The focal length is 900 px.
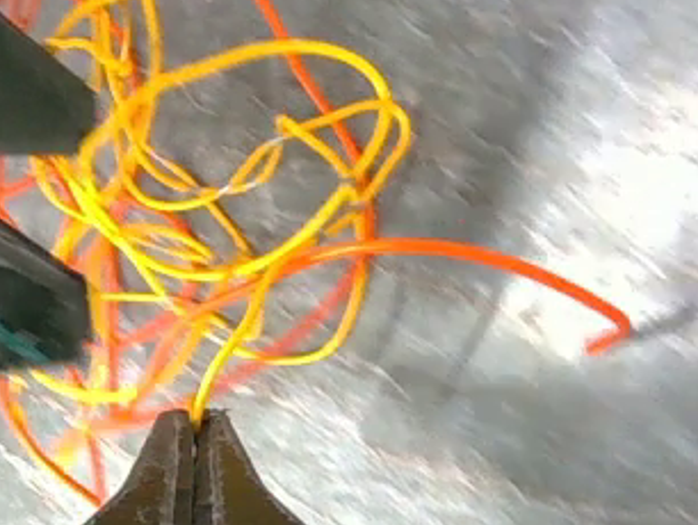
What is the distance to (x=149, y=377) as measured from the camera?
0.208 m

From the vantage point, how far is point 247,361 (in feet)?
0.627

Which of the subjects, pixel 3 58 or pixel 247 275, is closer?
pixel 3 58

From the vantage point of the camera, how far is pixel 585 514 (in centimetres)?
15.3

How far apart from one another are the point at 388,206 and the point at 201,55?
0.058 metres

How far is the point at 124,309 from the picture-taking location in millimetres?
211

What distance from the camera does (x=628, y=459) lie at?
0.488 feet

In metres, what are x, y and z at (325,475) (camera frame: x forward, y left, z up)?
(0.181, 0.005, -0.044)

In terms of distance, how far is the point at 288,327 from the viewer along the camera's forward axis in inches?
7.28

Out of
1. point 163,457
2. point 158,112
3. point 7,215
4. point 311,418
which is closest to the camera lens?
point 163,457

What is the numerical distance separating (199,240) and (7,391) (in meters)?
0.086

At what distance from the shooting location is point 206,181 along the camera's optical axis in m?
0.197

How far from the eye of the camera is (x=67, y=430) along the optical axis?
8.90 inches

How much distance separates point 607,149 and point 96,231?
0.400 feet

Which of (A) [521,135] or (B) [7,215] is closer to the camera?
(A) [521,135]

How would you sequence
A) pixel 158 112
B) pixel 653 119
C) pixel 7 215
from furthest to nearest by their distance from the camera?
pixel 7 215
pixel 158 112
pixel 653 119

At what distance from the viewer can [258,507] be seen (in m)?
0.100

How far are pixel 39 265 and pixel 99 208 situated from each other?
0.110m

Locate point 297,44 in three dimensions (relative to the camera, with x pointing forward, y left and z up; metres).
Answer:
(0.183, 0.011, 0.043)

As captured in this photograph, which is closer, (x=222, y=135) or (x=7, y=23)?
(x=7, y=23)

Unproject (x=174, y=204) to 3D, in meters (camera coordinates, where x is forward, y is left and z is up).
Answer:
(0.200, 0.040, 0.013)
